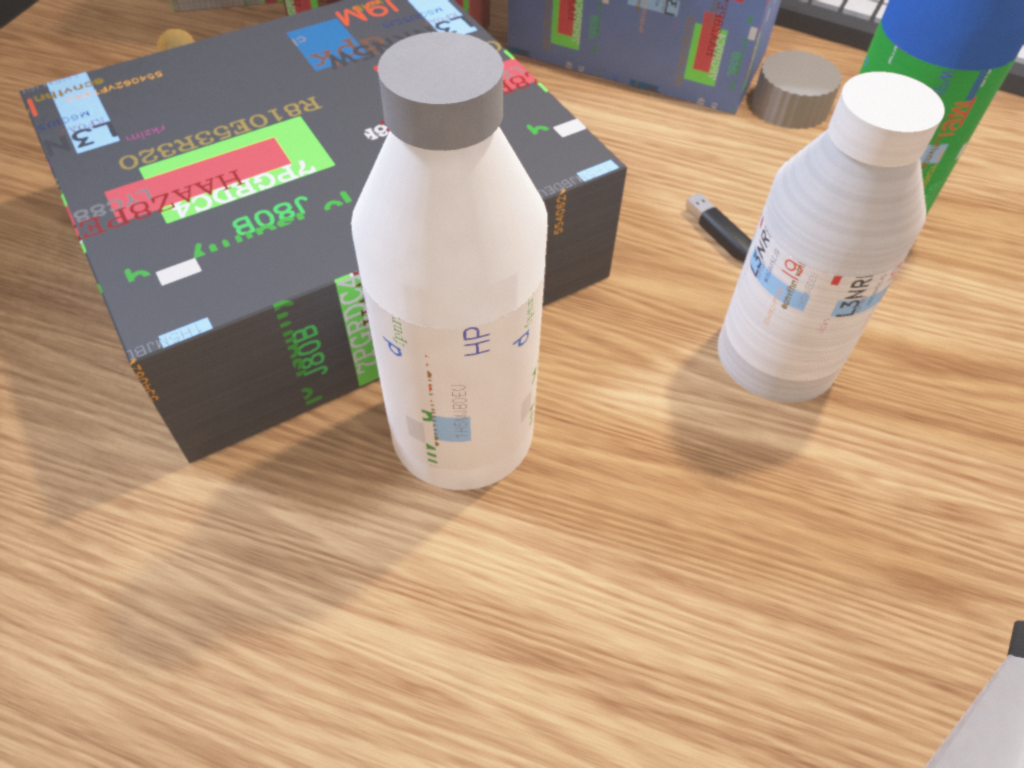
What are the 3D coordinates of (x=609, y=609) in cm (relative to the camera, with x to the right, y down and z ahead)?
(3.4, 7.8, 27.9)

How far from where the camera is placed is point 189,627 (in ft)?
0.89

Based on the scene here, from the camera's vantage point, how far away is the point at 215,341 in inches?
10.66

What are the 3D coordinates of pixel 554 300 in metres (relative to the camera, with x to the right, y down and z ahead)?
(0.019, -0.037, 0.361)

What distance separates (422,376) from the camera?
0.818 ft

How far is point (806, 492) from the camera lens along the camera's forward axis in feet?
1.01

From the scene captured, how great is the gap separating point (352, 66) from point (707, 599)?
26.7 cm

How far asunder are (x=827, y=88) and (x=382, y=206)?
0.31 m

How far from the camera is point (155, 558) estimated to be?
28.7cm

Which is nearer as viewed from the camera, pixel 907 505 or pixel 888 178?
pixel 888 178

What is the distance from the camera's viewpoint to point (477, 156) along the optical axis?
202mm

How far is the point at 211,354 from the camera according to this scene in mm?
274

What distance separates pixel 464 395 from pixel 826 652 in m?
0.15

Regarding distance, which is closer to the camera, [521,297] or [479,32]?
[521,297]

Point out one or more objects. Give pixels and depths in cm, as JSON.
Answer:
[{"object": "bottle", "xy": [452, 265], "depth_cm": 21.3}, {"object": "box", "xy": [266, 200], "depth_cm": 30.4}]

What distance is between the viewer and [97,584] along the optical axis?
281 millimetres

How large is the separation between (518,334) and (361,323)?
3.29 inches

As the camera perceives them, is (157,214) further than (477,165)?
Yes
